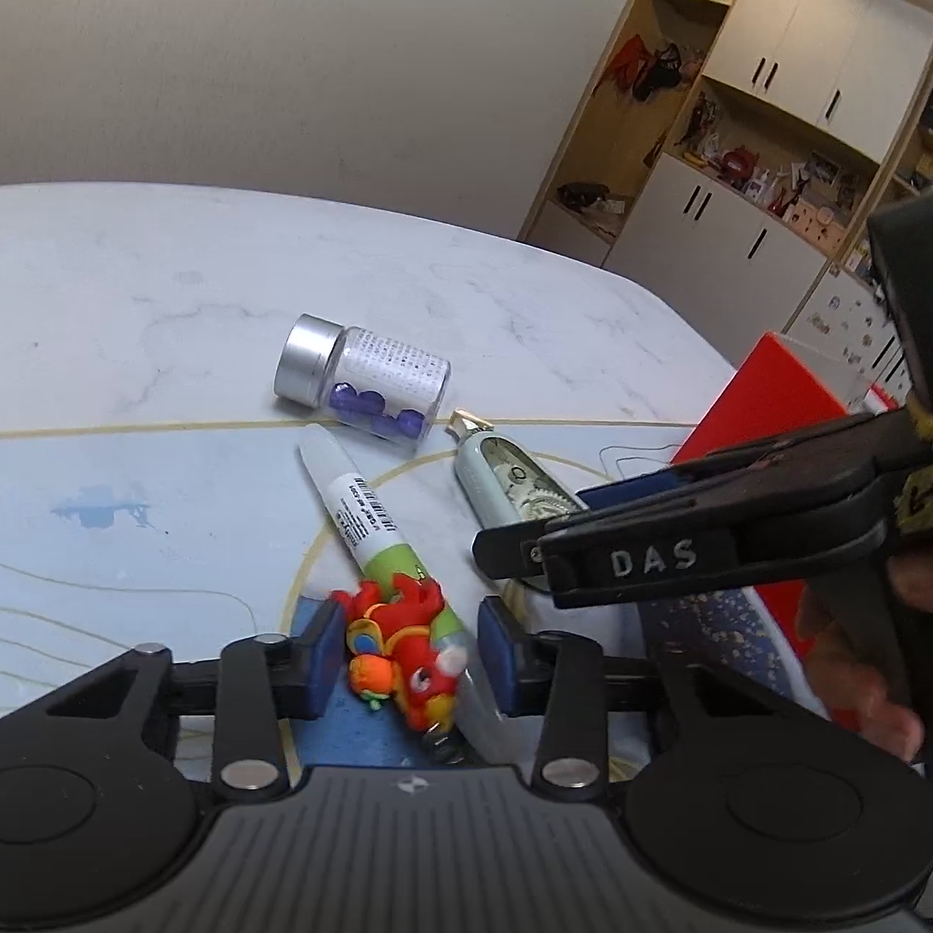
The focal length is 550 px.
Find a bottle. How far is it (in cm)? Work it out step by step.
Location: (382, 385)
Opposite edges: (284, 348), (438, 407)
Apparent size = √((438 − 284)² + (407 − 348)²) = 165 px
Actual size ≈ 6.7 cm
Depth = focal length × actual size ÷ apparent size = 550 × 6.7 ÷ 165 = 22.3 cm
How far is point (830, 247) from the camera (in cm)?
150.5
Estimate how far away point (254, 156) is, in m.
0.904
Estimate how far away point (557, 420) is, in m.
0.306
